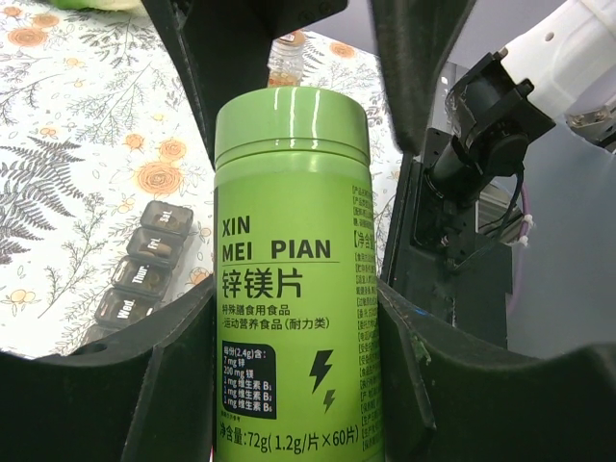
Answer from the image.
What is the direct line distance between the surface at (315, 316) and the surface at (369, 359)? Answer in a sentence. It comes to 2.2 centimeters.
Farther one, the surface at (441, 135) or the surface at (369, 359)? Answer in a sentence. The surface at (441, 135) is the farther one.
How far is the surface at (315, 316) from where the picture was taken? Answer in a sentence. The camera is 9.2 centimeters from the surface at (315, 316).
